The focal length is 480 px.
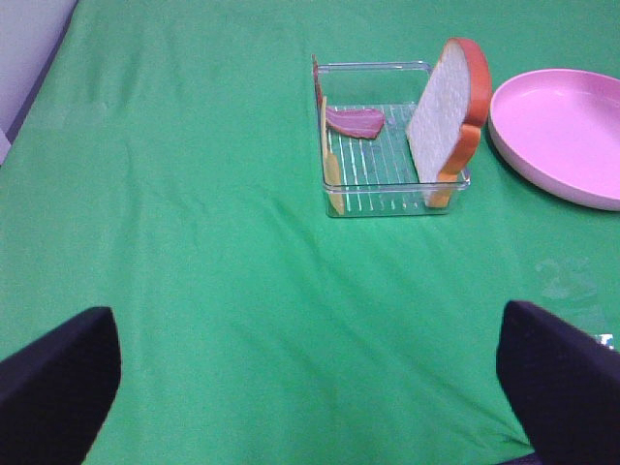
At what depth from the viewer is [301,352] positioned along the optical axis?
376 millimetres

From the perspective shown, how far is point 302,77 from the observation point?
60.9 cm

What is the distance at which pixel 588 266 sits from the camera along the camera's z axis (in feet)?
1.41

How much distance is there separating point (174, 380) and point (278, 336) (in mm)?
84

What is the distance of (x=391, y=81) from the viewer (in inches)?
23.06

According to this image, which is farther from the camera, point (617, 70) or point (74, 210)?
point (617, 70)

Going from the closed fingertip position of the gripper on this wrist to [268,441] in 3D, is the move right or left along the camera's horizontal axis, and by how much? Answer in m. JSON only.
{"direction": "left", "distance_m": 0.027}

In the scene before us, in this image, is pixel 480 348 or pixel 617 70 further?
pixel 617 70

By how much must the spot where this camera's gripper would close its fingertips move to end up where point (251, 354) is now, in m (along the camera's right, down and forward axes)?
(-0.044, 0.080, 0.254)

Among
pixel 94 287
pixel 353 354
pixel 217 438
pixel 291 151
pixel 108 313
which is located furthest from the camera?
pixel 291 151

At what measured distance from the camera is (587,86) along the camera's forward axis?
1.872ft

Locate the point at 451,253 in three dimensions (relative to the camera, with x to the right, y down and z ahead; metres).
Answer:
(0.131, 0.038, 0.438)

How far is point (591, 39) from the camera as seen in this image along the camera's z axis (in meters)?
0.67

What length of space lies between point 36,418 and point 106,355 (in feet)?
0.09

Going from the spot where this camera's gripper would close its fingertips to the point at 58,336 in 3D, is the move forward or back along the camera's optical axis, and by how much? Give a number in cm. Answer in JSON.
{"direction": "back", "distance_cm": 2.2}

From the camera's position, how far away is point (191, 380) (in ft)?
1.18

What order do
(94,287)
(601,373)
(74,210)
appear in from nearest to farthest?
(601,373) → (94,287) → (74,210)

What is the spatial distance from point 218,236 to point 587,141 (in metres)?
0.41

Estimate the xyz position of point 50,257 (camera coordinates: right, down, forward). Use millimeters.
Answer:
(-229, 41, 429)

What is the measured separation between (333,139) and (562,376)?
453mm

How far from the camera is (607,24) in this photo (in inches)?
27.51

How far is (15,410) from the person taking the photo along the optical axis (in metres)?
0.08

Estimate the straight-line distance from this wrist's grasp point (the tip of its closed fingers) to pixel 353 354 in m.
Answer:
0.27

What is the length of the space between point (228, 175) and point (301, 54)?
237 millimetres

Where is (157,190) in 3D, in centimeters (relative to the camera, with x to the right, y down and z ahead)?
(-15.2, -2.1, 48.2)

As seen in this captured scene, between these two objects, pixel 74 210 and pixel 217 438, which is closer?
pixel 217 438

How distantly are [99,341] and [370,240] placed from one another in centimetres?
35.4
